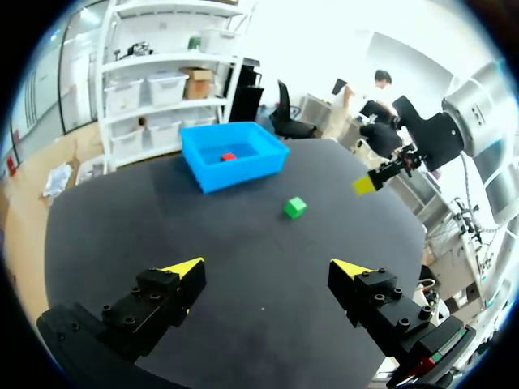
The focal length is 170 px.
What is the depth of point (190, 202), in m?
0.310
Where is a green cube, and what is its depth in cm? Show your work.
Pixel: (295, 207)
Opposite edges: (286, 215), (302, 200)
Apparent size = √((302 − 286)² + (215 − 200)²) = 22 px
Actual size ≈ 4.7 cm
Distance = focal length × actual size / apparent size = 170 × 4.7 / 22 = 36.3 cm
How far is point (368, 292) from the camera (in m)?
0.061
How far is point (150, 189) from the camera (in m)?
0.296
